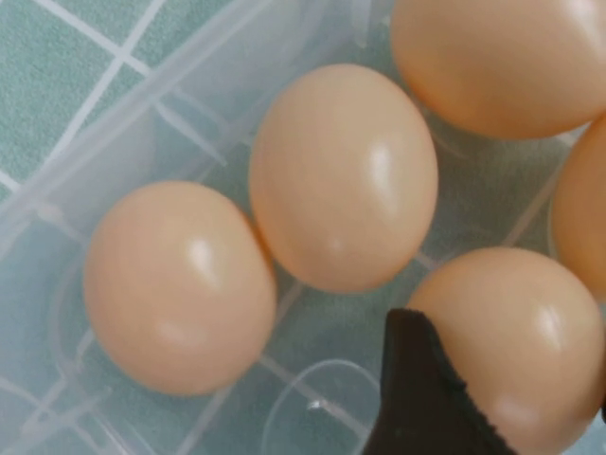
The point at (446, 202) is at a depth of 164 mm.
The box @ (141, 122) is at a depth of 173 mm.
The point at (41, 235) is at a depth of 175 mm.
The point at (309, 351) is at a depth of 166 mm.
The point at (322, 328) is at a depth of 166 mm.
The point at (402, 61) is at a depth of 136 mm.
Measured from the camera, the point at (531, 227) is 162 mm away.
